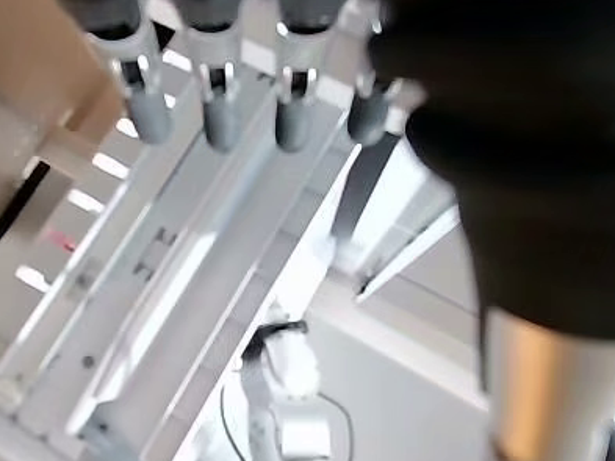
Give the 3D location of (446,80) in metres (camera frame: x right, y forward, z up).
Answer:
(0.017, 0.066, 0.019)

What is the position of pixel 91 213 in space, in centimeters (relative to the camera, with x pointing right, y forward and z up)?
(-18.3, 40.9, 1.4)

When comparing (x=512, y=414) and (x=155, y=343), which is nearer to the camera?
(x=512, y=414)

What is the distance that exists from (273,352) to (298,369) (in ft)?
0.08

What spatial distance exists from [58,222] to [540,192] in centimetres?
42.3

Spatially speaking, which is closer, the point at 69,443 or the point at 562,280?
the point at 562,280

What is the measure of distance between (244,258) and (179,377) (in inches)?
3.97

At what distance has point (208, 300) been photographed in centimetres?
36.5

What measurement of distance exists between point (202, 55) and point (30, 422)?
1.021ft

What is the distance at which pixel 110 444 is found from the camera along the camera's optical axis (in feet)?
1.09

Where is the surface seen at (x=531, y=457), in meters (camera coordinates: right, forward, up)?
(0.041, 0.089, -0.042)

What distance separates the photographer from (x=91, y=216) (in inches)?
16.06

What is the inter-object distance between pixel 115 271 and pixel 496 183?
14.45 inches

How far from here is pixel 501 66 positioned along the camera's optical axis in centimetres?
6.0

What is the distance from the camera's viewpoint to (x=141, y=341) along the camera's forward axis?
1.166 feet

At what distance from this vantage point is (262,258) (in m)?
0.37

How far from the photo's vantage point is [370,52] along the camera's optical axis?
76 millimetres

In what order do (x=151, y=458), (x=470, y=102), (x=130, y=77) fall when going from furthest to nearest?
(x=151, y=458) > (x=130, y=77) > (x=470, y=102)

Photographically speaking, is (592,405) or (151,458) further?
(151,458)

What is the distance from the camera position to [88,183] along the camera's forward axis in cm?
42.2

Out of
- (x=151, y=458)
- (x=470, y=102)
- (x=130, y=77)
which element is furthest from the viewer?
(x=151, y=458)

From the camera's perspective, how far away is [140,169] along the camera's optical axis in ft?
1.38

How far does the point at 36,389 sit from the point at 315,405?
0.714 ft
